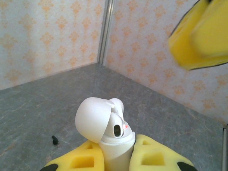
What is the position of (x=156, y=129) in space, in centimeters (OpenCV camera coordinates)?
(14.5, 15.0, 51.8)

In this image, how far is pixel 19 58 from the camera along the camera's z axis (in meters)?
0.566

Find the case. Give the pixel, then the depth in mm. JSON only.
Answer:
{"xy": [112, 152], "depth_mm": 74}

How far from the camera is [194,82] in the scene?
68.5 cm

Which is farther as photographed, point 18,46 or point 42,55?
point 42,55

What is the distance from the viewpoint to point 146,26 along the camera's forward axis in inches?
29.13

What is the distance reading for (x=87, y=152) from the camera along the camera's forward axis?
7.1cm

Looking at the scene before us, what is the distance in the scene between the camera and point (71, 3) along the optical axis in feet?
2.116

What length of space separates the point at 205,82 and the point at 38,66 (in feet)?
2.353

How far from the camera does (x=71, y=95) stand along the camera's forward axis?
1.937 ft

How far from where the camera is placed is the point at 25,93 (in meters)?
0.550

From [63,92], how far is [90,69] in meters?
0.267

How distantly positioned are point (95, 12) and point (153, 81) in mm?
458

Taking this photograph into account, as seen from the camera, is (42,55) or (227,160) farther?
(42,55)

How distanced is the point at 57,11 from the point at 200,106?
2.441 ft

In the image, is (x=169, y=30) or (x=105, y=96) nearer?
(x=105, y=96)

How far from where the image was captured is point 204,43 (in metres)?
0.084

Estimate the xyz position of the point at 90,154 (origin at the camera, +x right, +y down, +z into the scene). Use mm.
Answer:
(-11, 32, 70)
